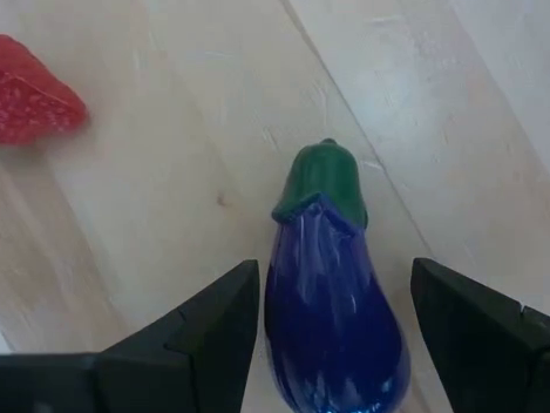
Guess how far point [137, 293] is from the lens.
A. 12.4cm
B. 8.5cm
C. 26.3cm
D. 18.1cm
A
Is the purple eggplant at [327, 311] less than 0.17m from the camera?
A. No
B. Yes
B
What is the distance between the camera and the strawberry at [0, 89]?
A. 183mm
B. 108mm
B
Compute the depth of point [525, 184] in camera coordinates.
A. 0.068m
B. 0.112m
B
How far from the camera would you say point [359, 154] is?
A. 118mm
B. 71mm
A
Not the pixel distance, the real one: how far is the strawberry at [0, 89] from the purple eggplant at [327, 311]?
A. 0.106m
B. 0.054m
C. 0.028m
A
